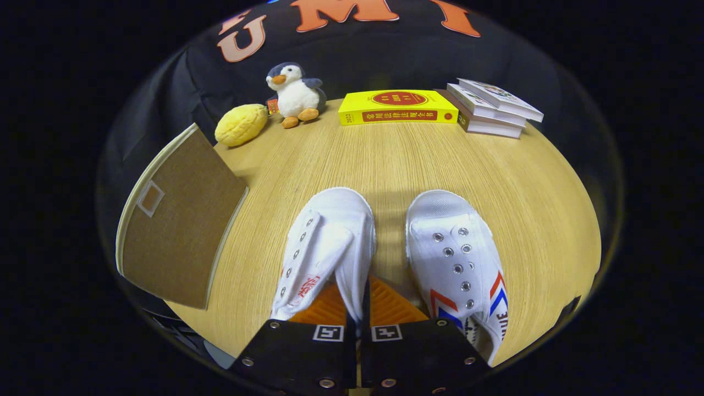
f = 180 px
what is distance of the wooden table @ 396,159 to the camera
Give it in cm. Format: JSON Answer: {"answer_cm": 26.7}
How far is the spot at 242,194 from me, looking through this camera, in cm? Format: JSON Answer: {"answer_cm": 26.6}
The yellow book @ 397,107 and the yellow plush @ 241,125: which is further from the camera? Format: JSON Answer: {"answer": "yellow plush"}
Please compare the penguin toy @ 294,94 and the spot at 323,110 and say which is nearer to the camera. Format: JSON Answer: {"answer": "penguin toy @ 294,94"}
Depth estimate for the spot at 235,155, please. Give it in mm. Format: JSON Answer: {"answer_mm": 397}
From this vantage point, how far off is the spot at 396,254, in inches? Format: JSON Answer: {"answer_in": 7.0}
